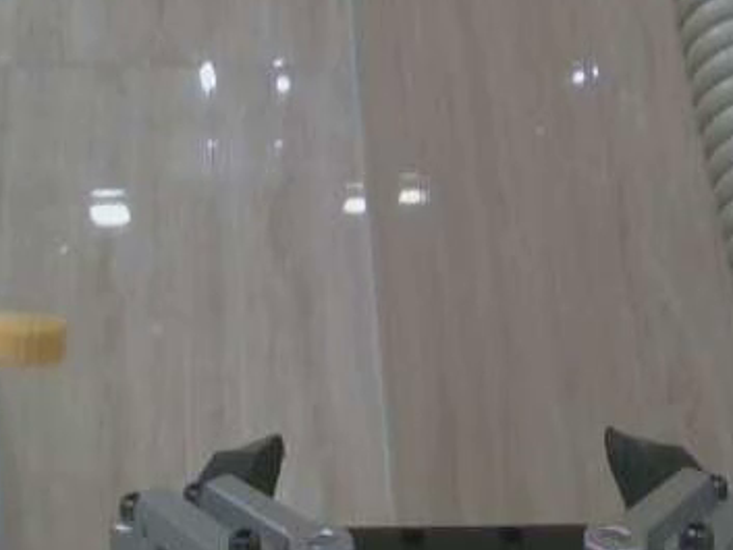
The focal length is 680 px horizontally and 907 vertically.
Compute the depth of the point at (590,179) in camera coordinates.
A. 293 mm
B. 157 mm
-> A. 293 mm
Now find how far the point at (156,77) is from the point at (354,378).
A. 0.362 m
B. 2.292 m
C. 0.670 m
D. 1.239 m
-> A. 0.362 m
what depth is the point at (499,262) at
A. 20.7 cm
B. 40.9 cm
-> B. 40.9 cm
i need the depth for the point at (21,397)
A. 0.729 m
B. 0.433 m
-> A. 0.729 m
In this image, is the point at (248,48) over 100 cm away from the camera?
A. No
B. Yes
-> A. No
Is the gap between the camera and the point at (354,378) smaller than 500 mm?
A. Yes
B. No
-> B. No
